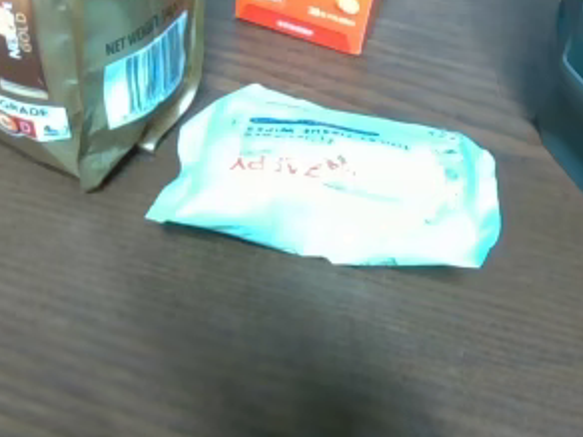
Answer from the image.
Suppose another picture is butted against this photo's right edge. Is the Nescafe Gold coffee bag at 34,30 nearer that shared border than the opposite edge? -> no
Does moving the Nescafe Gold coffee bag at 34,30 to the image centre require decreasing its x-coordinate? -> no
